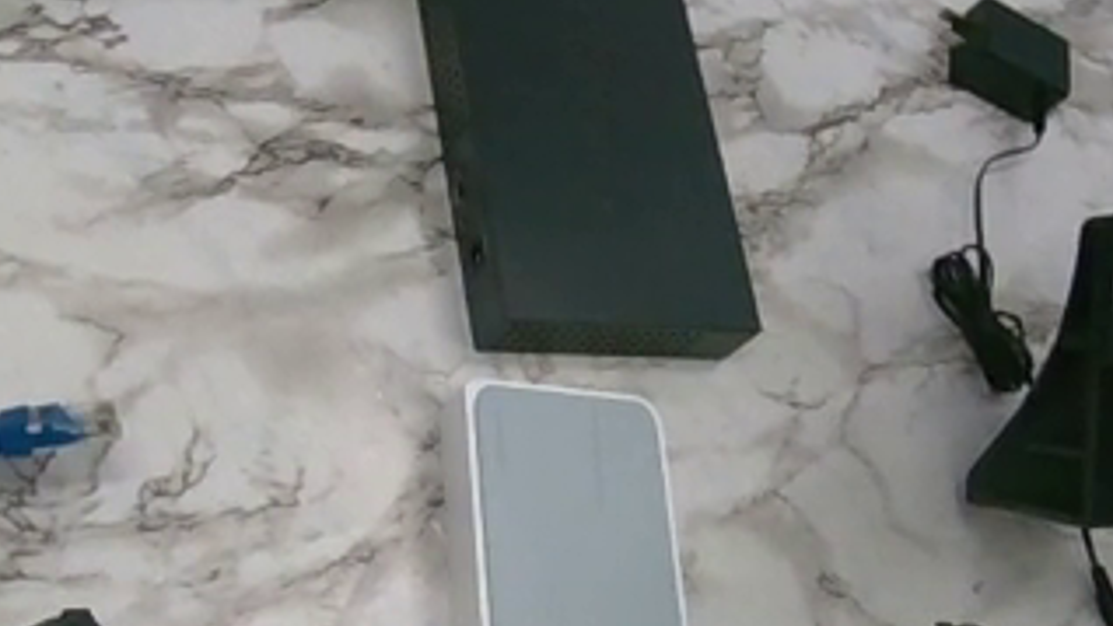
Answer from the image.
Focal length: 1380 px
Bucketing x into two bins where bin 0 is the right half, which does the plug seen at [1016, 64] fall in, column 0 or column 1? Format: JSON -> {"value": "column 0"}
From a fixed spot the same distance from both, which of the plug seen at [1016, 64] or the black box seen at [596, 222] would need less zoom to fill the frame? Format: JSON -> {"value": "the black box"}
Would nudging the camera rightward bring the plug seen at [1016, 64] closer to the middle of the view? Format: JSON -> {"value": "yes"}
